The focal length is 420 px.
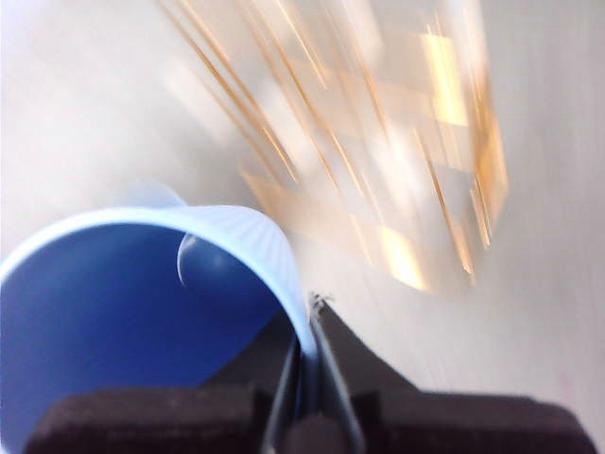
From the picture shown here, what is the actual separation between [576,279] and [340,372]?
331mm

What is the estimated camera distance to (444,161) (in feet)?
1.35

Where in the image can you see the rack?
(379, 170)

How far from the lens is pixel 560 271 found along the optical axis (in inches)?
13.77

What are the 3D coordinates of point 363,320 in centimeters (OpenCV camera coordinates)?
(4.9, 8.6, 38.8)

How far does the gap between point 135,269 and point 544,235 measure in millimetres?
328

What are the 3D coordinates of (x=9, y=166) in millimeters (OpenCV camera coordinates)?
(-432, -85, 615)

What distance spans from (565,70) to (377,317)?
29.2 centimetres

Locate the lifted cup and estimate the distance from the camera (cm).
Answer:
(114, 311), 16.7 cm

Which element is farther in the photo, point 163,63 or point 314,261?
point 163,63

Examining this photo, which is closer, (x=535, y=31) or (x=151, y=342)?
(x=151, y=342)

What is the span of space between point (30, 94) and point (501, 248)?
69.0 centimetres

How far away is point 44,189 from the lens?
0.58m

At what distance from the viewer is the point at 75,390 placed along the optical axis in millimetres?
140

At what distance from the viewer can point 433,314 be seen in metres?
0.37

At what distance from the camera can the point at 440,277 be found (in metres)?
0.38

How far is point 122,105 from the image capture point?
0.58 metres

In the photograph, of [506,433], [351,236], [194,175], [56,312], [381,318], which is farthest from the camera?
[194,175]

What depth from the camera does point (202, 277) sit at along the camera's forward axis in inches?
8.57
